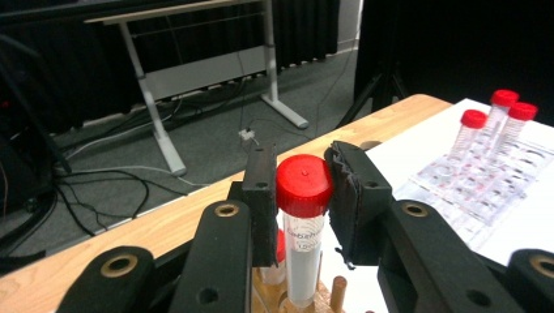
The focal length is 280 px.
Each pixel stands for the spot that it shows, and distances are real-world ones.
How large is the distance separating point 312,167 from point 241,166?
135.0 centimetres

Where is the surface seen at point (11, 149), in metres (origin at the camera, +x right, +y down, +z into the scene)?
(-1.019, -0.030, 1.079)

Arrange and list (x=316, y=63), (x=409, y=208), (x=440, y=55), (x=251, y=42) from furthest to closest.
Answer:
1. (x=316, y=63)
2. (x=251, y=42)
3. (x=440, y=55)
4. (x=409, y=208)

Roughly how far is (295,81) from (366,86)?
2.722 ft

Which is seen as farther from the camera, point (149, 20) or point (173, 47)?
point (173, 47)

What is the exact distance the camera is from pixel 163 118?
1.821 m

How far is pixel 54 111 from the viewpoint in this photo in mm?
1682

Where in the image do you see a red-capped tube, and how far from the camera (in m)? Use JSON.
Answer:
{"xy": [303, 222], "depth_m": 0.089}

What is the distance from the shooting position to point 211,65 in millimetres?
1612

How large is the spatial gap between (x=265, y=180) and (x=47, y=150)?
5.431 feet

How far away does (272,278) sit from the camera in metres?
0.189

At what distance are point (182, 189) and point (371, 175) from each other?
1.335 m

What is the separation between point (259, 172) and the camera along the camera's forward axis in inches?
3.26

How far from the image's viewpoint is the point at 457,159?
11.80 inches

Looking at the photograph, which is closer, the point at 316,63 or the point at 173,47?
the point at 173,47

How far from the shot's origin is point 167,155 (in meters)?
1.478

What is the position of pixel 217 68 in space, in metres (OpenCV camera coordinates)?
(-0.345, -0.513, 1.640)

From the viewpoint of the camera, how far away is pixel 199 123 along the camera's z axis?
1812 millimetres

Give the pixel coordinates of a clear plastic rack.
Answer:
[477, 189]
